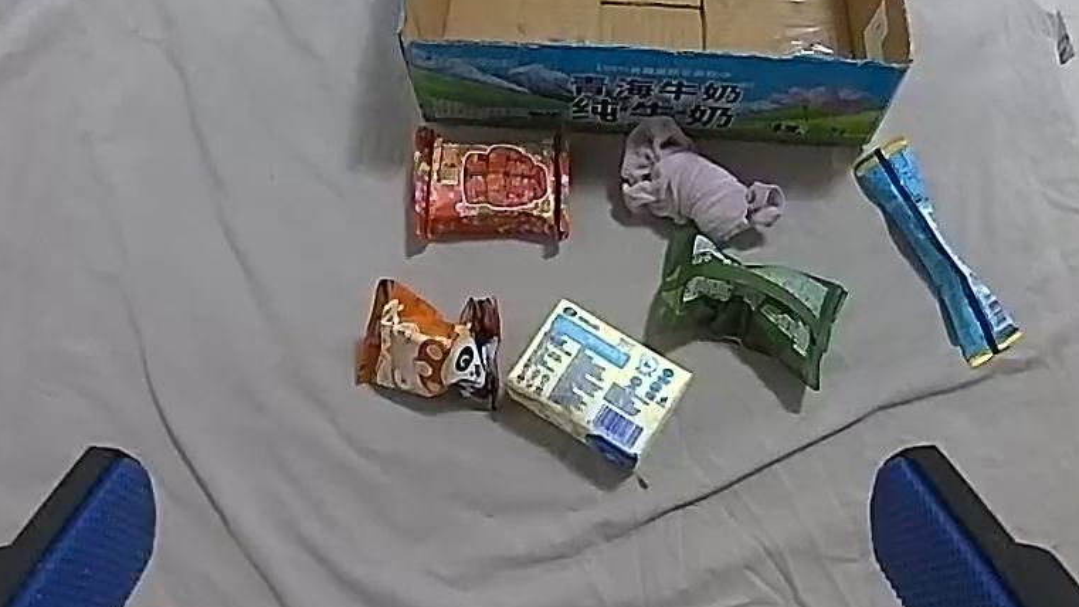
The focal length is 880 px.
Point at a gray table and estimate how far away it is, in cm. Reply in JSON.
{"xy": [105, 153], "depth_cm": 64.5}
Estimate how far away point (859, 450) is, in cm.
52.4
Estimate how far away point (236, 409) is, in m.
0.552
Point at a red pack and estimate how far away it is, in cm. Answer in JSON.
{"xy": [494, 189], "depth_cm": 60.3}
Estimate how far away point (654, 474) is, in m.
0.526
